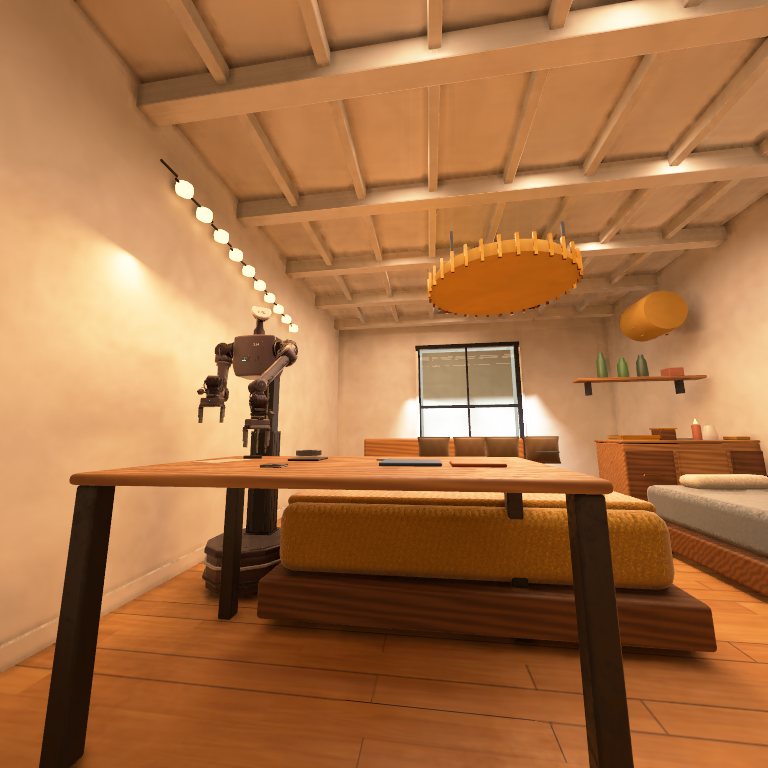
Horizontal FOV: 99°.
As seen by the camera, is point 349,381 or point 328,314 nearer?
point 328,314

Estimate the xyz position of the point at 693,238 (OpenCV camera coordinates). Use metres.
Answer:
(3.169, -1.490, 3.340)

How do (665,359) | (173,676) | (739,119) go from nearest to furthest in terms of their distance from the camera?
(173,676)
(739,119)
(665,359)

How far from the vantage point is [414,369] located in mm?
5927

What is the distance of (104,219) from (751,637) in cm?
368.5

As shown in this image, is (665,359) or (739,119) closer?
(739,119)

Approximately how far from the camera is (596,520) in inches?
30.43

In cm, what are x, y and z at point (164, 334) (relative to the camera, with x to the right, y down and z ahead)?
(-141.0, -31.8, 209.5)

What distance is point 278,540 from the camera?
6.497 ft

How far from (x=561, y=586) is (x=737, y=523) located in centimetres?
130.6

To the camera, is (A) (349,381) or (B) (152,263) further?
(A) (349,381)

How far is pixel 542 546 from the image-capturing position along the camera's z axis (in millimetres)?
1440

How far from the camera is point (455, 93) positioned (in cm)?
204.3

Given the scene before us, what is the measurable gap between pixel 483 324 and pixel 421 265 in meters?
2.536

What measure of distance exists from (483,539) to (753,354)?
3.547 m

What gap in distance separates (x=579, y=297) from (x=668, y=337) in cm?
134.7

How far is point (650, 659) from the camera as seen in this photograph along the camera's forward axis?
4.260 ft

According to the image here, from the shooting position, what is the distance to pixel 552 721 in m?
1.020

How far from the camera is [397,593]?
1436 mm

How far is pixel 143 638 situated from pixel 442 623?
4.351ft

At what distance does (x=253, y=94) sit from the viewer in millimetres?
1868

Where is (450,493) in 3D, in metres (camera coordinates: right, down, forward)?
(0.354, 0.582, 1.735)

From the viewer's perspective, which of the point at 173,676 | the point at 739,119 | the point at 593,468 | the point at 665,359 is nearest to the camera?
the point at 173,676
